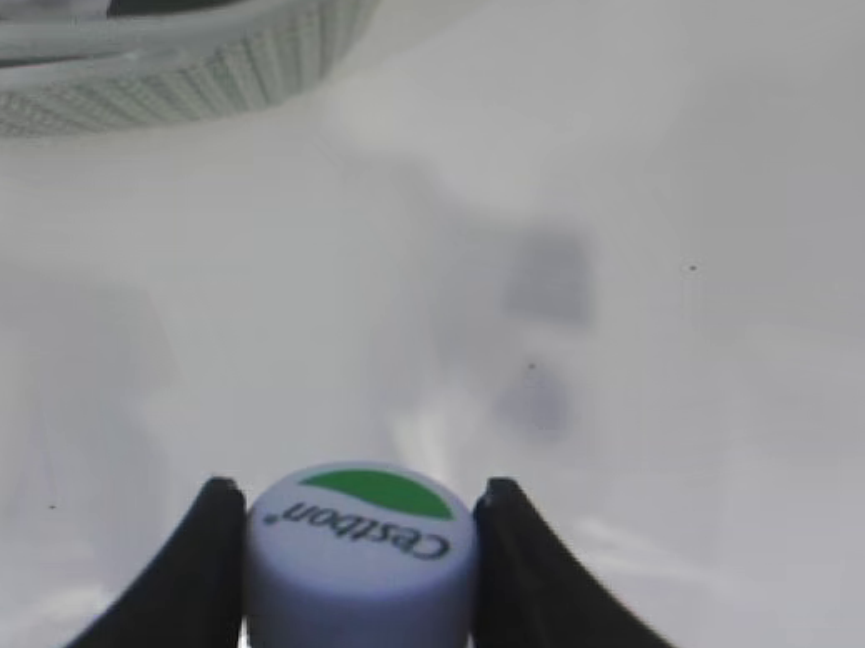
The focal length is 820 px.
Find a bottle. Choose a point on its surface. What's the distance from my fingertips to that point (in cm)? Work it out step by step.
Where the fingertips would meet: pixel (355, 500), depth ≈ 12.1 cm
Bottle: pixel (362, 552), depth ≈ 9.7 cm
Ahead = object depth − fingertip depth = 9.7 − 12.1 = -2.4 cm
Right of the fingertips ≈ 0.1 cm
Down from the fingertips ≈ 0.1 cm
Distance = √(ahead² + right² + down²) = √((-2.4)² + 0.1² + 0.1²) = 2.4 cm
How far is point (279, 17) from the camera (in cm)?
11.5
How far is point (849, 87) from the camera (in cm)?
20.0
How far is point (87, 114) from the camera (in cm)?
15.8
